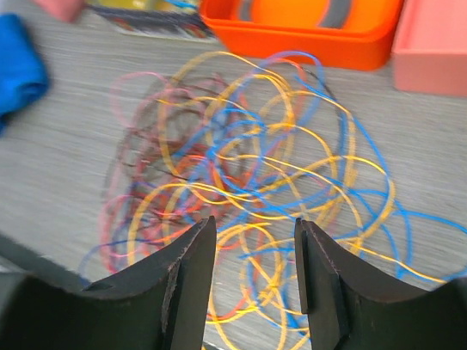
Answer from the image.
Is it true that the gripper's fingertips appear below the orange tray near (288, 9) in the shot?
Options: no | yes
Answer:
yes
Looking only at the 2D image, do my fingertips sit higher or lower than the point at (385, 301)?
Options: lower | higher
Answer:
higher
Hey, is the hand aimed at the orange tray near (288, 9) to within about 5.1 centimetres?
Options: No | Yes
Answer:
Yes
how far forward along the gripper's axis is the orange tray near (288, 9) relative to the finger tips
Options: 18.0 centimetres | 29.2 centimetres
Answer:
29.2 centimetres
